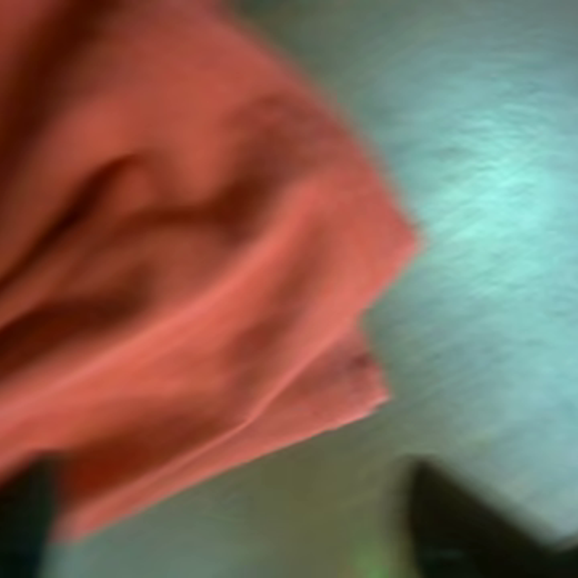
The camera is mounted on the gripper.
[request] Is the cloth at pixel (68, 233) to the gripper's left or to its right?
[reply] It's left for the cloth at pixel (68, 233).
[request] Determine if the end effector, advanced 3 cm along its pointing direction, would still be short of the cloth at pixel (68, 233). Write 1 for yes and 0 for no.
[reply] 1
